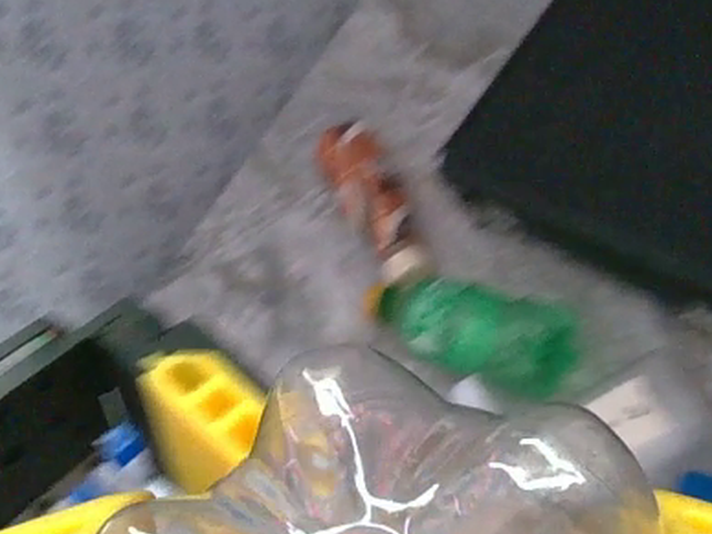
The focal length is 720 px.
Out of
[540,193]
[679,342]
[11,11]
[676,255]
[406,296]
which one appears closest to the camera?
[676,255]

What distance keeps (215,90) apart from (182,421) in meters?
0.656

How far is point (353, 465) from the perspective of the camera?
7.8 cm

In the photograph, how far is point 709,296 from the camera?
14.44 inches

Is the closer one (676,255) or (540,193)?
(676,255)

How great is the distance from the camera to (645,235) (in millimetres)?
396

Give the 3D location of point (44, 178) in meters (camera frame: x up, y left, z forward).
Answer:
(0.089, 0.312, 0.727)

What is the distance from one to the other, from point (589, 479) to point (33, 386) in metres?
0.170

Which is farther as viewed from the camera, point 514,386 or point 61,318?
point 61,318

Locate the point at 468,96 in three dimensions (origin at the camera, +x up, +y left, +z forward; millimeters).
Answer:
(152, -101, 634)

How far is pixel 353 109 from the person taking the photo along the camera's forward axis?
727mm

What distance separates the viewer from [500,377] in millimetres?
436

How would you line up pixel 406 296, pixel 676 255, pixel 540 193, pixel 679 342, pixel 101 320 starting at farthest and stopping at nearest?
1. pixel 406 296
2. pixel 540 193
3. pixel 679 342
4. pixel 676 255
5. pixel 101 320

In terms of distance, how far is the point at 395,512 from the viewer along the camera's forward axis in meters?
0.073

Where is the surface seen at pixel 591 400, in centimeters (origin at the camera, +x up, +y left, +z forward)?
(-7.1, -12.6, 37.8)

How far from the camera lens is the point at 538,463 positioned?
0.075 m

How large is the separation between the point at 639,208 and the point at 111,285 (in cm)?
59.5

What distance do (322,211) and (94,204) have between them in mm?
260

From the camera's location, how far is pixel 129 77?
2.435 ft

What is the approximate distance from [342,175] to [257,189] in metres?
0.191

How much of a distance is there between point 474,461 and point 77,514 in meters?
0.048

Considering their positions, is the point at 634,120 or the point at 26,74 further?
the point at 26,74

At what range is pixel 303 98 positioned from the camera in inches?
31.23
